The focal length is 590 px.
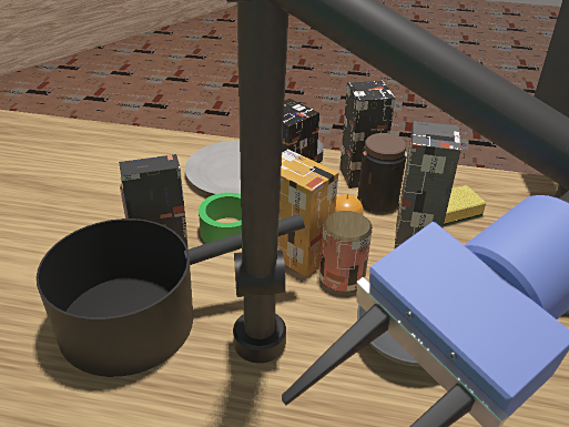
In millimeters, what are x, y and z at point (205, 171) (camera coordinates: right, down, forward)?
(-157, -84, 1185)

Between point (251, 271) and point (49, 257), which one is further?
point (49, 257)

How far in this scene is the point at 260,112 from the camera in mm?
551

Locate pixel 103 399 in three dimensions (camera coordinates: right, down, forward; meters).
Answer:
(-0.233, 0.240, 0.767)

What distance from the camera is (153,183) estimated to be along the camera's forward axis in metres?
0.897

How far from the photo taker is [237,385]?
78.8 centimetres

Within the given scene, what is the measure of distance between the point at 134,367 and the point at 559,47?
847 millimetres

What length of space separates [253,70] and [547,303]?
0.305m

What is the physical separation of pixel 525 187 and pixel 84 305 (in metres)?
0.844

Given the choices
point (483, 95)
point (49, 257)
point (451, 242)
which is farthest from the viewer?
point (49, 257)

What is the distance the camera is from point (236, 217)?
1073 mm

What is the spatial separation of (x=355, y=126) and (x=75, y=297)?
0.555 metres

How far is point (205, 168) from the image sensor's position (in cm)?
119.4

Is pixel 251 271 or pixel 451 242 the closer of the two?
pixel 451 242

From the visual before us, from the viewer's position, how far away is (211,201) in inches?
40.72

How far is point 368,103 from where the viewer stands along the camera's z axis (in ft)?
3.446

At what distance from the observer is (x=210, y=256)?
829 millimetres

